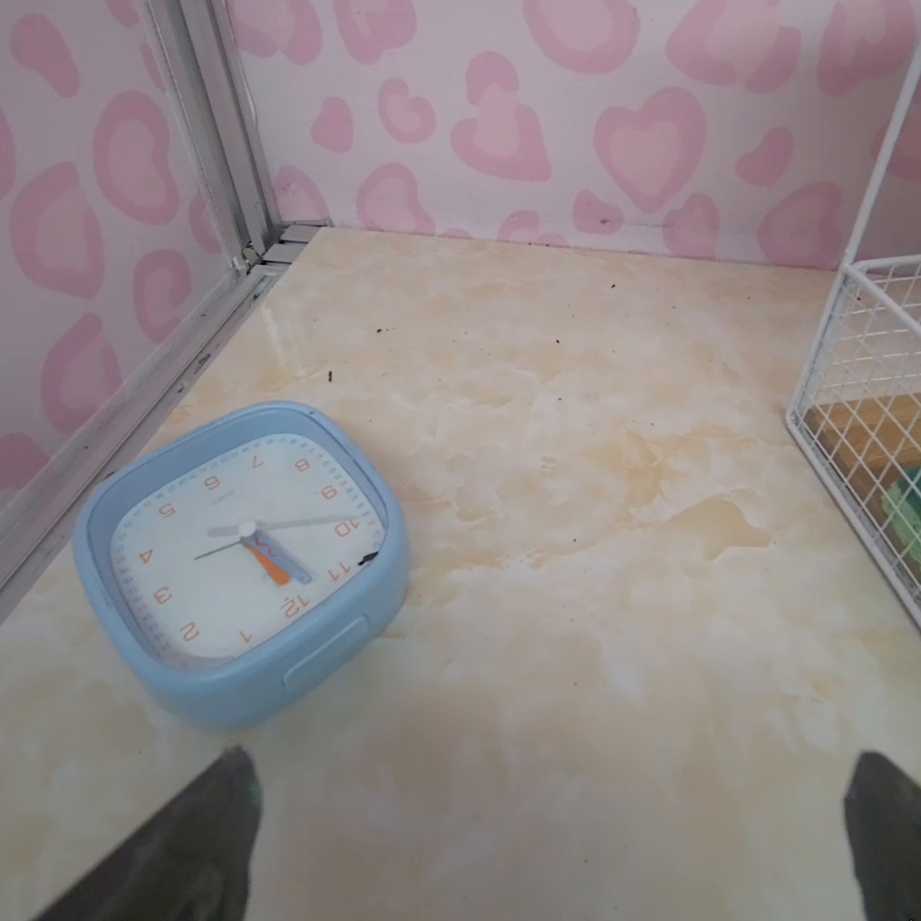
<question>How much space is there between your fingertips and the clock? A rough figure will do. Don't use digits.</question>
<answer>one hundred forty-six millimetres</answer>
